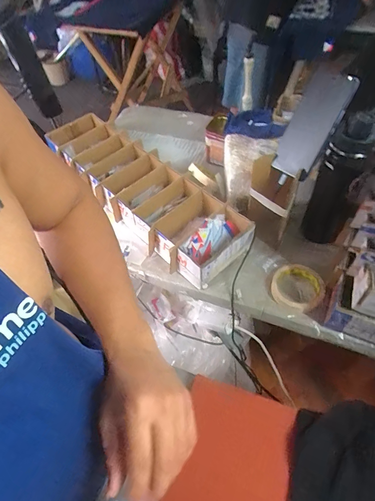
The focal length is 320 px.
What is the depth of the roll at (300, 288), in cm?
60.5
